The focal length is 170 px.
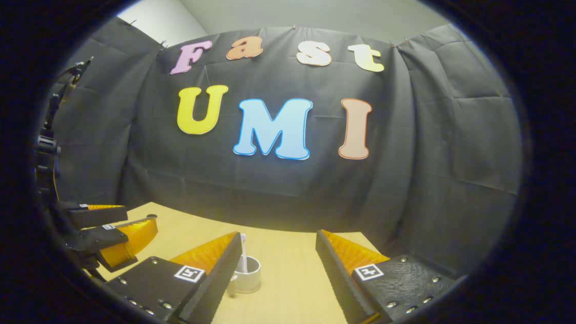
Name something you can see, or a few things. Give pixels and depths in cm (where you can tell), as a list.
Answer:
- table [289, 291]
- cup [248, 275]: 25.2 cm

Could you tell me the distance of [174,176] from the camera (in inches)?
28.45

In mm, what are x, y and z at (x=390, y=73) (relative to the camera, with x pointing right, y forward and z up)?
(614, 691, 589)

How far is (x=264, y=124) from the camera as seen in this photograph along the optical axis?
0.722 m

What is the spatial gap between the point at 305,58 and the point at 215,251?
3.162 ft

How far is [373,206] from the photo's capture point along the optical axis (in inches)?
28.07

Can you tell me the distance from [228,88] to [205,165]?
46.5 centimetres

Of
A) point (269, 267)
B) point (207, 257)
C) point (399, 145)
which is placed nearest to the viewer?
point (207, 257)

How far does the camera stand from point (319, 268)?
39.1cm

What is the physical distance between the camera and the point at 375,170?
707mm

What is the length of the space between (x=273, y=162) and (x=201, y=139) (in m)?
0.384

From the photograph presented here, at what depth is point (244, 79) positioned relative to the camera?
727mm

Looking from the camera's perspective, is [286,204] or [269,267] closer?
[269,267]

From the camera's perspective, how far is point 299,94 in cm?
72.1

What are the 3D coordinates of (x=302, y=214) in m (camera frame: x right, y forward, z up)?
(0.069, 0.721, -0.277)

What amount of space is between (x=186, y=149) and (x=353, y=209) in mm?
898

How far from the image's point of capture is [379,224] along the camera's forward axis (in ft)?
2.341

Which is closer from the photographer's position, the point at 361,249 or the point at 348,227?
the point at 361,249
